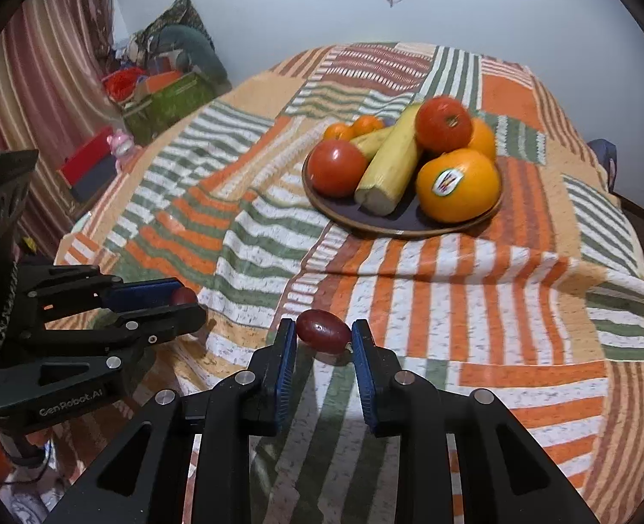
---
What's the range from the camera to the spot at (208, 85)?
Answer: Approximately 121.1 cm.
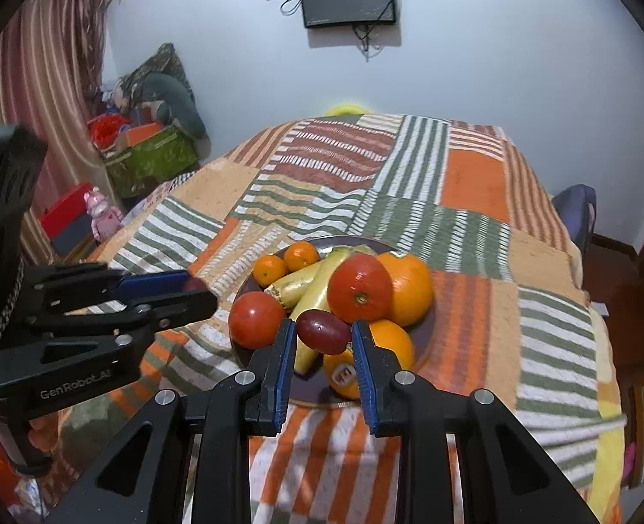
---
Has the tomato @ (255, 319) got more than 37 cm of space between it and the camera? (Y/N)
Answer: N.
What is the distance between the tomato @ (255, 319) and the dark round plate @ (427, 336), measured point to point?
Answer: Approximately 13.8 cm.
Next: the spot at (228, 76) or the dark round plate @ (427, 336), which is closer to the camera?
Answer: The dark round plate @ (427, 336).
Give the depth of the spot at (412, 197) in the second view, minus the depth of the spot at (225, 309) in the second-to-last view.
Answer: 19.9 cm.
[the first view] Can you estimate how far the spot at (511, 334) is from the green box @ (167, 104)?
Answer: Approximately 155.0 cm.
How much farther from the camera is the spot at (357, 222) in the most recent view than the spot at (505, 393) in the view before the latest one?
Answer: 24.1 cm.
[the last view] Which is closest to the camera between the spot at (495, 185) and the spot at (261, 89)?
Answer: The spot at (495, 185).
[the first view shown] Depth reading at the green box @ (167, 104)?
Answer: Approximately 102.5 cm.
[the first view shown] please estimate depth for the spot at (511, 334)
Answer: Approximately 12.2 cm.
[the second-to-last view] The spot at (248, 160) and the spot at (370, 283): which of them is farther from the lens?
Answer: The spot at (248, 160).
